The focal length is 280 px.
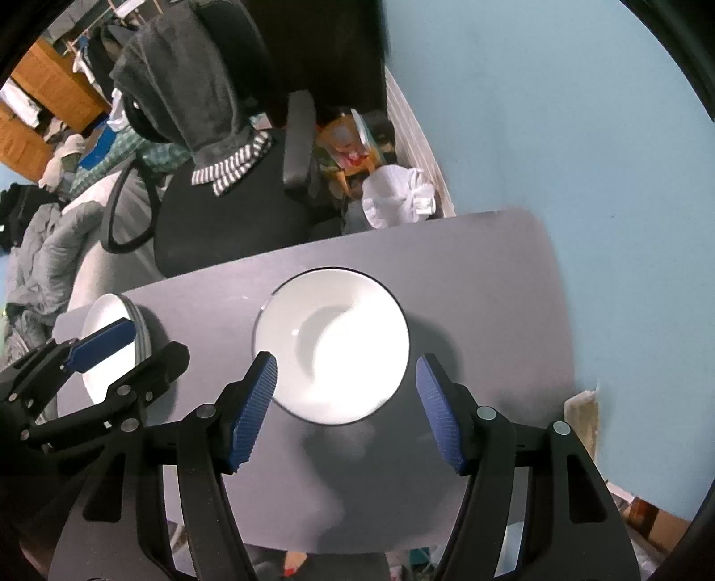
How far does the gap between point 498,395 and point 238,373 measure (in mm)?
270

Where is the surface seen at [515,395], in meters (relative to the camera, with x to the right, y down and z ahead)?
(0.167, 0.106, 0.224)

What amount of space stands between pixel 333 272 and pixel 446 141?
463mm

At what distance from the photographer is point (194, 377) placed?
276 millimetres

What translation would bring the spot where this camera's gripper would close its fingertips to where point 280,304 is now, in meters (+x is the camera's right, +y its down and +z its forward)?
(-0.049, -0.026, 0.063)

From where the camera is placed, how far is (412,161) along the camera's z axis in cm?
79.0

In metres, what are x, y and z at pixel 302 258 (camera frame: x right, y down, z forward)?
(-0.048, -0.033, 0.286)

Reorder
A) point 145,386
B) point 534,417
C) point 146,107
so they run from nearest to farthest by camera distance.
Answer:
point 145,386 → point 534,417 → point 146,107

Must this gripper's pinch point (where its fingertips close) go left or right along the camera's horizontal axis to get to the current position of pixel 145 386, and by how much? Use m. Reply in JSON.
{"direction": "left", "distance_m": 0.087}

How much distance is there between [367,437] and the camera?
0.239 meters

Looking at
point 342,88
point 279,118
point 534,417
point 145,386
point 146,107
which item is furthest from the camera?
point 342,88

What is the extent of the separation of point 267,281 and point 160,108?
1.969ft

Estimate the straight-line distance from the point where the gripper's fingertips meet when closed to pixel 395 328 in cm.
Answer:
5.9

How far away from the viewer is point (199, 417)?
6.6 centimetres

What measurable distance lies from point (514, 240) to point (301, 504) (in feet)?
1.213

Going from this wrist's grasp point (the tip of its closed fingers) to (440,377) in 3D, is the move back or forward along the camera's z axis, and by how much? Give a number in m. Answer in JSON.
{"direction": "back", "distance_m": 0.035}

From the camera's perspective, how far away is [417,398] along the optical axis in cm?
24.1

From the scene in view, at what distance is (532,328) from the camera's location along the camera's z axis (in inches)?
9.22

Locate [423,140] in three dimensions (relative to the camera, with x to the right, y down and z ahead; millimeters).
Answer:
(195, -386, 619)

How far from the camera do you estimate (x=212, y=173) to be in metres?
0.584

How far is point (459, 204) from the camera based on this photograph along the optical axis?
1.705 ft

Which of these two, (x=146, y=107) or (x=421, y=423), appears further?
(x=146, y=107)

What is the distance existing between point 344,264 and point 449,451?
8.78 inches

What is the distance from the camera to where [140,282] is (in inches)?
34.03

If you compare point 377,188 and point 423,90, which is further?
point 377,188

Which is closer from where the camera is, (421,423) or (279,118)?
(421,423)

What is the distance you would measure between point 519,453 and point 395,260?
0.225 metres
